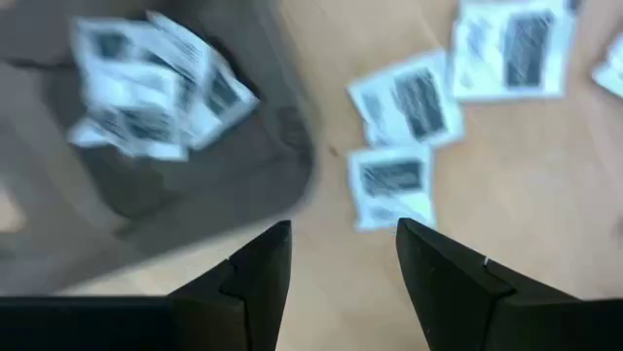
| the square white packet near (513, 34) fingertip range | 14 centimeters |
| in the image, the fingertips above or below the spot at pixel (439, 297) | above |
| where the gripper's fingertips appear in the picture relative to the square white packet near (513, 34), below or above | below |
